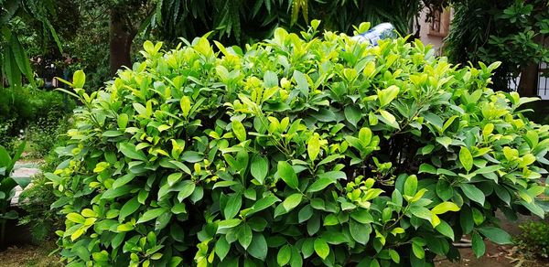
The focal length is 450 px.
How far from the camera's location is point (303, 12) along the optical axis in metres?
3.31

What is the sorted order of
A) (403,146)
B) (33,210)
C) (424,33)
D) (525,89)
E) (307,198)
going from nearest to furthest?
(307,198), (403,146), (33,210), (525,89), (424,33)

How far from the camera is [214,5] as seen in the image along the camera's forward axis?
352 centimetres

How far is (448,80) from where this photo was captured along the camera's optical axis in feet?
5.69

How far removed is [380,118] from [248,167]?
0.48 metres

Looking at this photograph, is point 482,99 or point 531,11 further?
point 531,11

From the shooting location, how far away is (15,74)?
9.86 ft

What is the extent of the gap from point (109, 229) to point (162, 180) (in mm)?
260

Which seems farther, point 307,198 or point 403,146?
point 403,146

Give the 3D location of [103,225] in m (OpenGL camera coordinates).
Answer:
(-0.60, -0.32, -1.59)

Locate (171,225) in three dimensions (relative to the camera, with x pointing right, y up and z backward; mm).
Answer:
(-366, -327, -1604)

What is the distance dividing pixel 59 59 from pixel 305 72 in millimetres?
16566

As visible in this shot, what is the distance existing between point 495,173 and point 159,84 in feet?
4.04

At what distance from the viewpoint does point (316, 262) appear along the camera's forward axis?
5.01ft

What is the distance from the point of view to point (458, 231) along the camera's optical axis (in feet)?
5.48

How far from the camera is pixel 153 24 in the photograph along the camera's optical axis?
377 centimetres

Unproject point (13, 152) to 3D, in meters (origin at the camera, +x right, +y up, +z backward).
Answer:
(-3.49, -0.25, -6.03)

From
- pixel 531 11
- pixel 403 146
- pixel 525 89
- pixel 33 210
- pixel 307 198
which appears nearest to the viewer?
pixel 307 198

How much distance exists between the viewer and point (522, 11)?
428 cm

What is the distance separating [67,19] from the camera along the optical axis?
8.80 metres

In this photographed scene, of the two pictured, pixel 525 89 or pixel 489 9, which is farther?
pixel 525 89

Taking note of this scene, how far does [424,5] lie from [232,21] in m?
3.17

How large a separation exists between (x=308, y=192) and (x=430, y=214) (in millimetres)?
378
